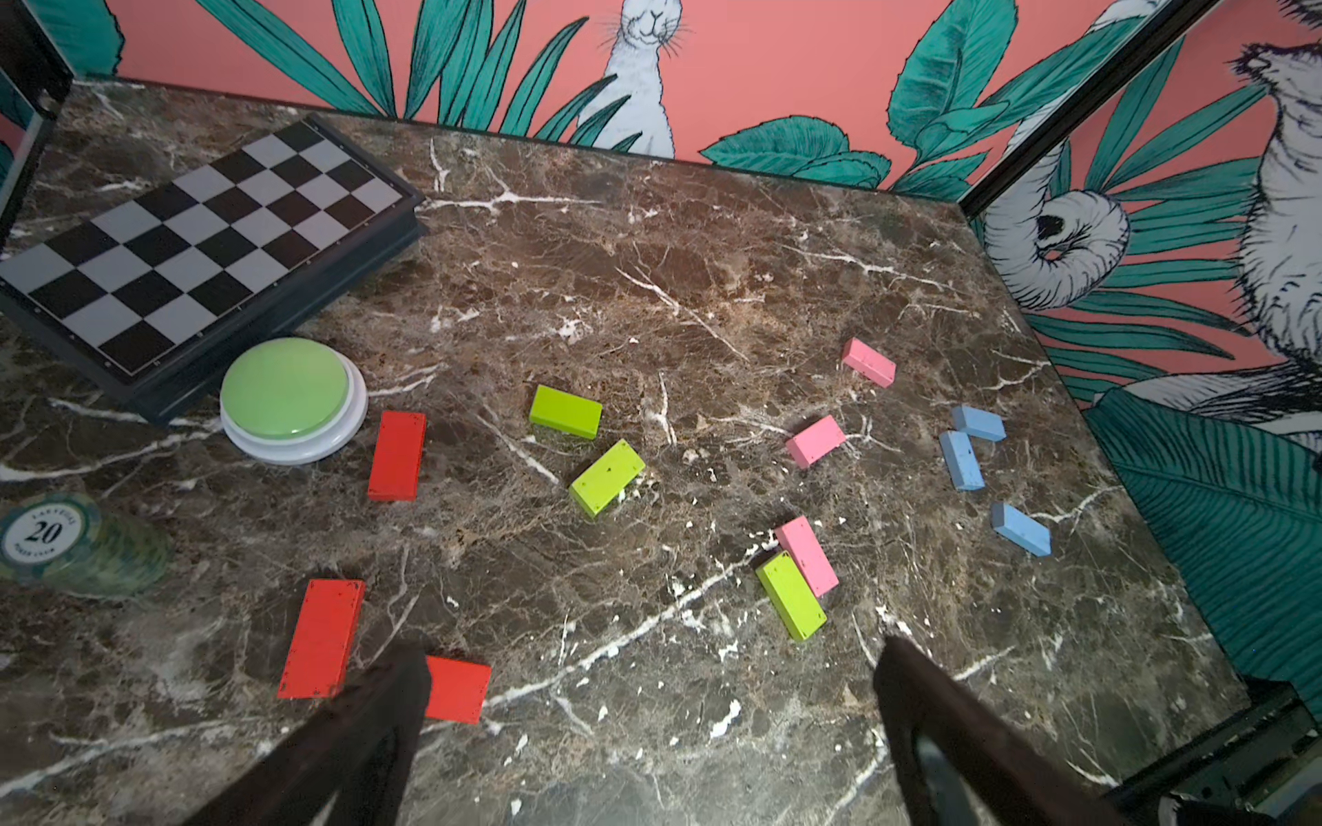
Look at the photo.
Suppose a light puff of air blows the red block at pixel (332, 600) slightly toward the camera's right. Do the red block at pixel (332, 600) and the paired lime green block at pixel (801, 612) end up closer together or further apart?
closer together
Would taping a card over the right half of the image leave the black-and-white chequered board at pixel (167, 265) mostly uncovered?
yes
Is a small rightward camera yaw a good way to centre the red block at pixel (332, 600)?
no
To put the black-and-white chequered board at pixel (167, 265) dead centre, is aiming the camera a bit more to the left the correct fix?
yes
